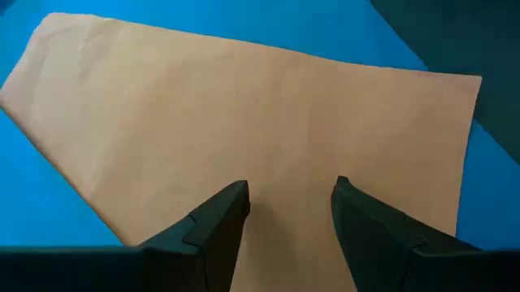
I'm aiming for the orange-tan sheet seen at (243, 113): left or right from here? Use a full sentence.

Relative to the gripper, the orange-tan sheet seen at (243, 113) is on the left.

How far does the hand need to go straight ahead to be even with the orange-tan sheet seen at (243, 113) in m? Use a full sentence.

The remaining forward travel before the fingers are even with the orange-tan sheet seen at (243, 113) is 0.032 m.

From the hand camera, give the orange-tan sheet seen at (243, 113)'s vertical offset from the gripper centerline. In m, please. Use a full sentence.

From the hand camera's perspective, the orange-tan sheet seen at (243, 113) is offset from the gripper centerline by 0.027 m up.

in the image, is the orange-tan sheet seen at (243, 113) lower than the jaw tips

No.

